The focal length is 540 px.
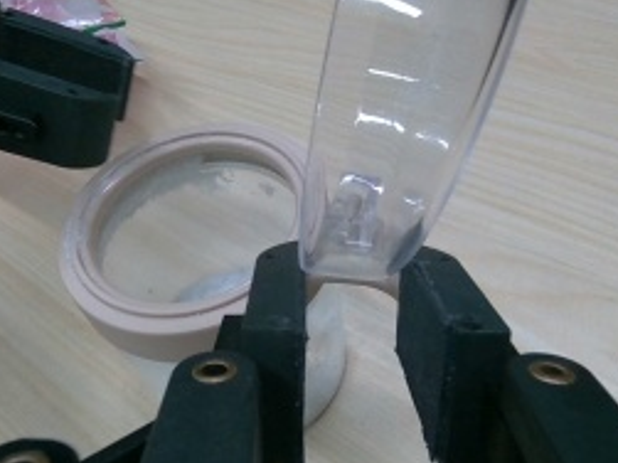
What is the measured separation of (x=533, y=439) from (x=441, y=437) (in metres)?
0.020

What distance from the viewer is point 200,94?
13.73 inches

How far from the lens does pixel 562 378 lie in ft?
0.229

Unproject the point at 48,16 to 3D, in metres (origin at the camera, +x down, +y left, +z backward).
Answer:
(-0.135, 0.164, -0.338)

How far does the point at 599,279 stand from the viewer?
23.0cm

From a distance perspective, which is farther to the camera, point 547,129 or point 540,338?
point 547,129

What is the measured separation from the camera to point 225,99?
34.2 centimetres

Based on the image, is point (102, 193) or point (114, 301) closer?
point (114, 301)

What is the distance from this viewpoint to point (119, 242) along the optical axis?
161mm

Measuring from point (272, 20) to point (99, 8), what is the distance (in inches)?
4.82

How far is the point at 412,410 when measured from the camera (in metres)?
0.202

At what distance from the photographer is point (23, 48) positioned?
164mm

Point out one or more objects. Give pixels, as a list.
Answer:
- clear hinged lid [407, 107]

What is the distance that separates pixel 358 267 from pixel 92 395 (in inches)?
6.74

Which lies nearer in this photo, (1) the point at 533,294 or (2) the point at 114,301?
(2) the point at 114,301

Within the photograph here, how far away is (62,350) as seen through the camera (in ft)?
0.771

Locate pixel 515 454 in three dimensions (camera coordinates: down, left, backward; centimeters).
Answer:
(3.0, -2.7, -6.9)

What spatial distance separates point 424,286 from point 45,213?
0.264 meters
